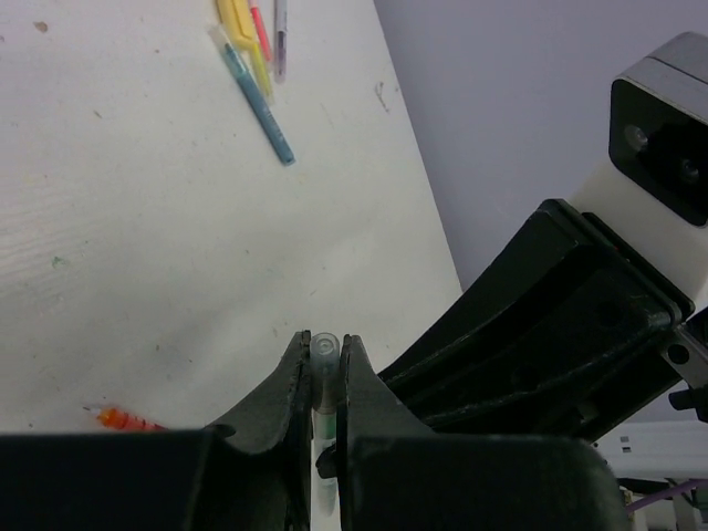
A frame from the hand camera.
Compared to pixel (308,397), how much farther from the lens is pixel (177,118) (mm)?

201

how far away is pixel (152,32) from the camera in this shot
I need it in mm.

284

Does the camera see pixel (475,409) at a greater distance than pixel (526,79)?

No

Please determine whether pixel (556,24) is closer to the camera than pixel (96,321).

No

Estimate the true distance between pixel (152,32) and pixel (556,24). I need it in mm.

561

